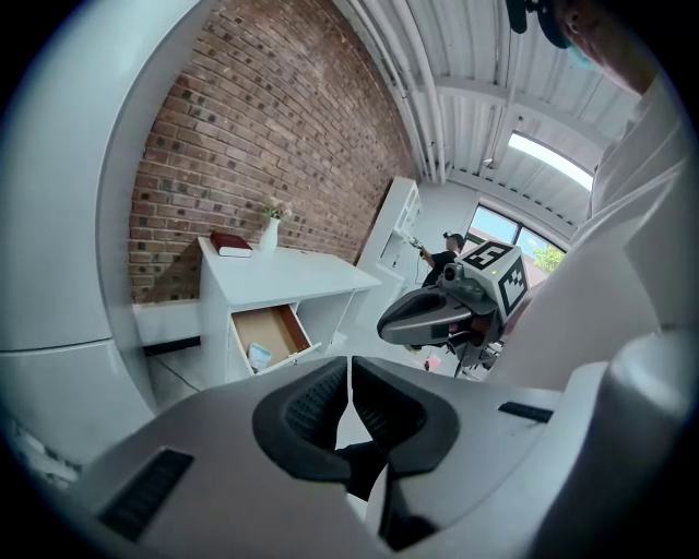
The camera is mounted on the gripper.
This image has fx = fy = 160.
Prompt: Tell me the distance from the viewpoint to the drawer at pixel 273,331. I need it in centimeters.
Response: 76.1 centimeters, roughly.

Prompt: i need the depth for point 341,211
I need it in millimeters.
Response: Maybe 1736 millimeters.

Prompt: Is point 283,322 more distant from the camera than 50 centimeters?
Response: Yes.

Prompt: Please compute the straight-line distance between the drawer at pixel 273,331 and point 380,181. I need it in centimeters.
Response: About 221.8 centimeters, straight-line.

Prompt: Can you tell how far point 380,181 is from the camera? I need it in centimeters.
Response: It's roughly 208.1 centimeters from the lens.

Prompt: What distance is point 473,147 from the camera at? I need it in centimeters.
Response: Close to 205.0 centimeters.

